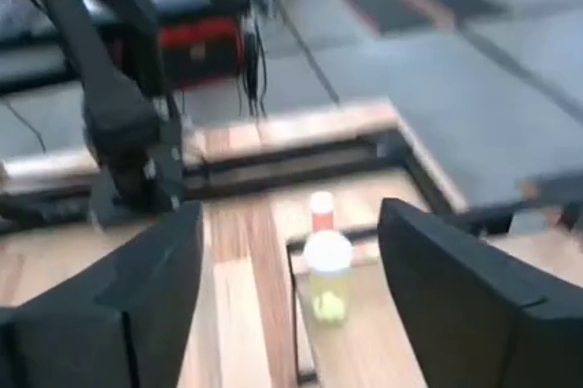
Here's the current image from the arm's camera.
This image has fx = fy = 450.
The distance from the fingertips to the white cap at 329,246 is 157mm.
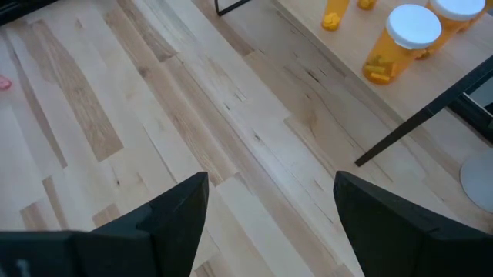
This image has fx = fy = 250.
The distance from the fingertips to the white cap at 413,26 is 208mm.
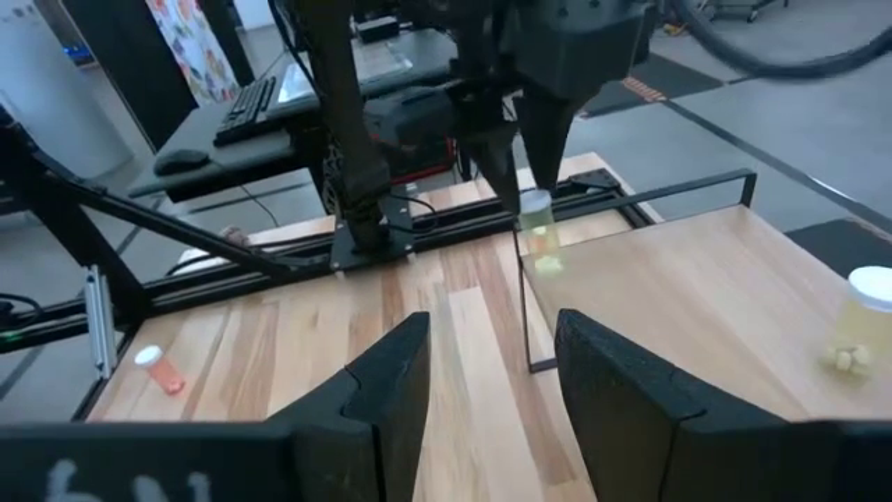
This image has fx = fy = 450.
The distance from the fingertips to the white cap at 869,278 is 226mm.
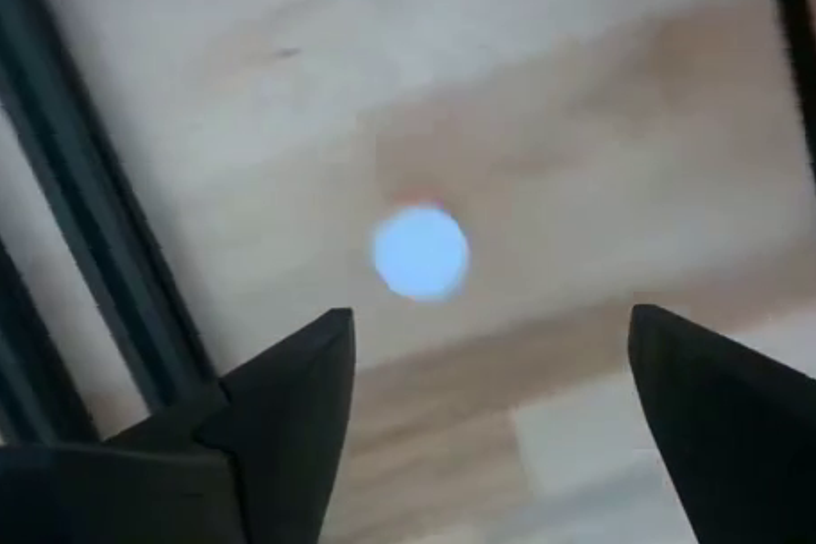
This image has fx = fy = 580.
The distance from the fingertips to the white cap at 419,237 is 56mm.
